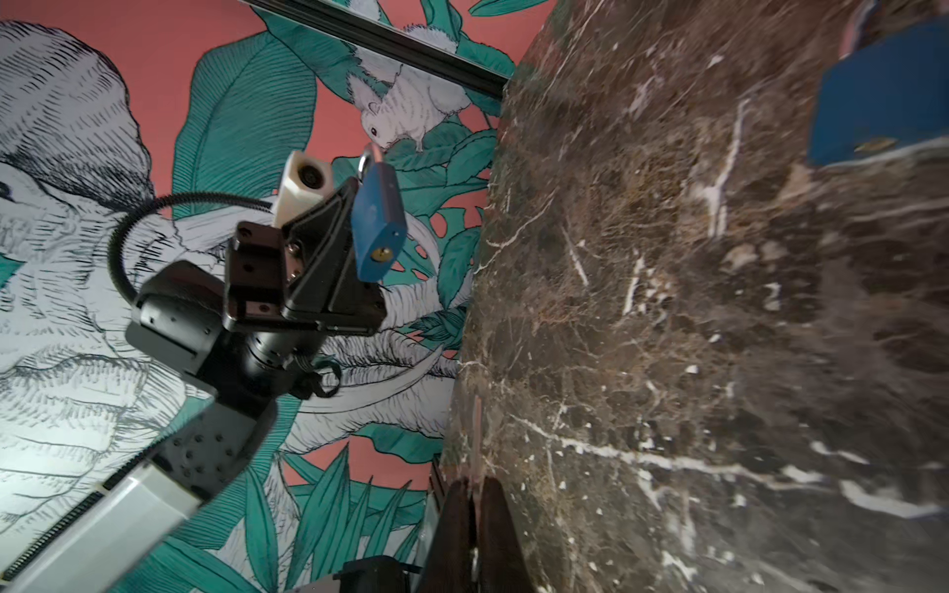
the key is the destination; in depth from the camera, the blue padlock goes farther
The way the key must go, vertically in the frame, to land at the blue padlock is up.
